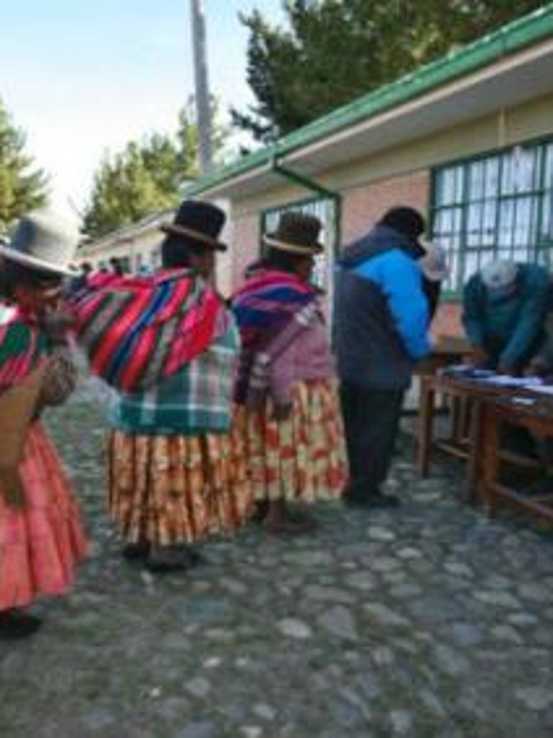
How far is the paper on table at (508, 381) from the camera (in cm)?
430.7
